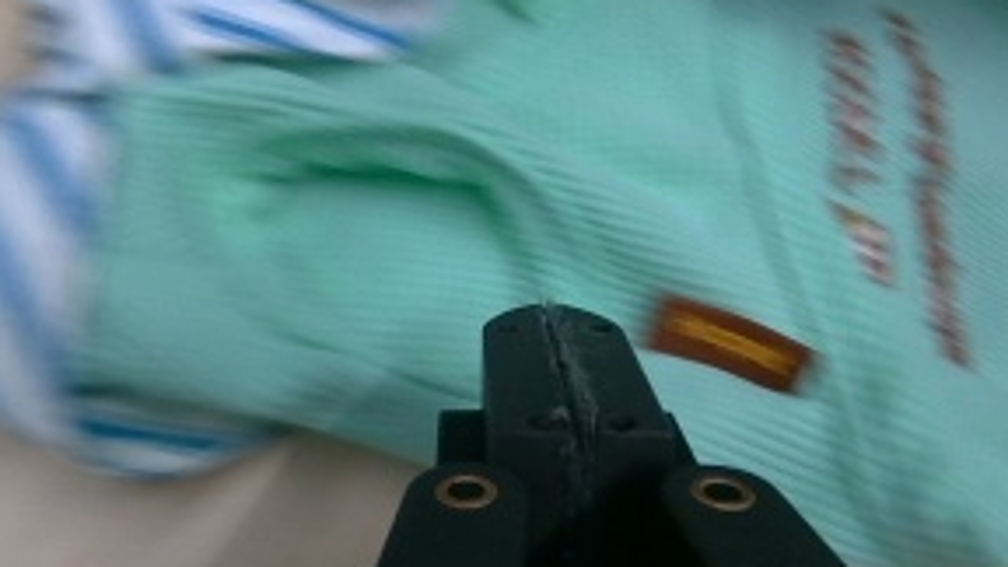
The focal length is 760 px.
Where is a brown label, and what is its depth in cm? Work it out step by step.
Location: (705, 334)
Opposite edges: (656, 318), (802, 368)
Span in pixels = √((802 − 656)² + (368 − 318)²) = 154 px
Physical span ≈ 2.8 cm
Depth = focal length × physical span ÷ span in pixels = 760 × 2.8 ÷ 154 = 13.8 cm
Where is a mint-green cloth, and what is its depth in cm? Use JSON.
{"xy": [831, 138], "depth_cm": 16.9}
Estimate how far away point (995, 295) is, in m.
0.16
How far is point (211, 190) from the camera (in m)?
0.13
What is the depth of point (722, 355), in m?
0.14
